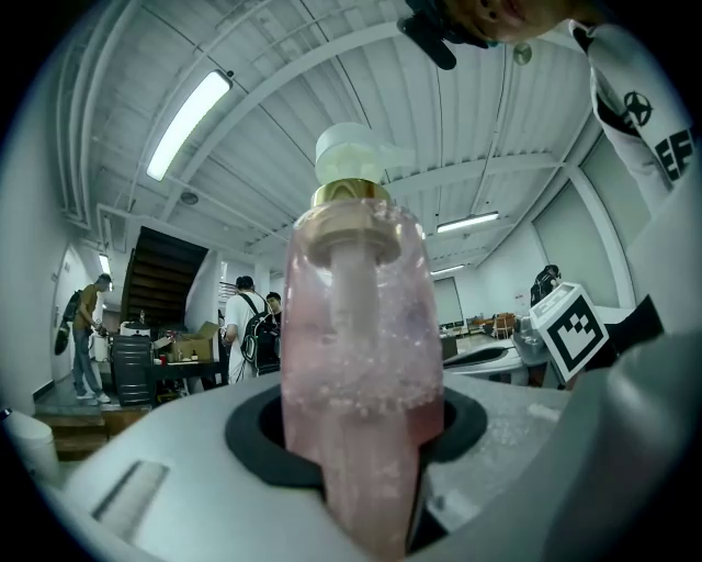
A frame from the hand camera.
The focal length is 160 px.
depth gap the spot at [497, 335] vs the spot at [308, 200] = 1.4 m
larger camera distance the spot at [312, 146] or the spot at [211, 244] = the spot at [211, 244]
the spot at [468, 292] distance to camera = 5.0 m
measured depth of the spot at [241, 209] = 1.9 m
